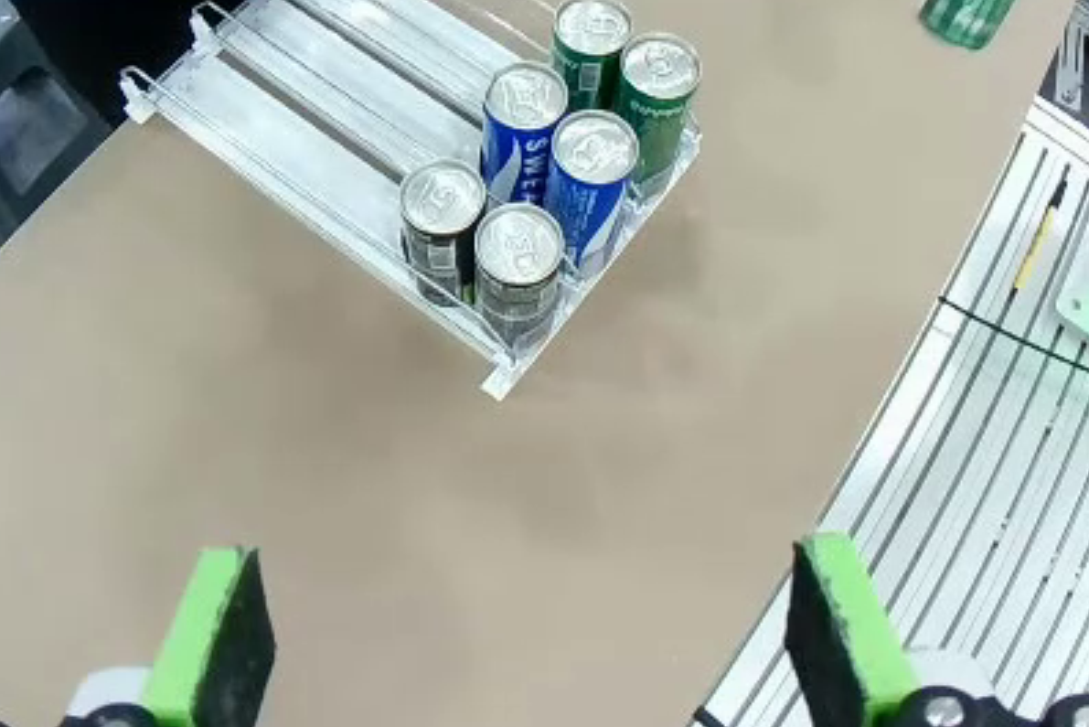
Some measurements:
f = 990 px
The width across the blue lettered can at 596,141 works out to 4.7 centimeters.
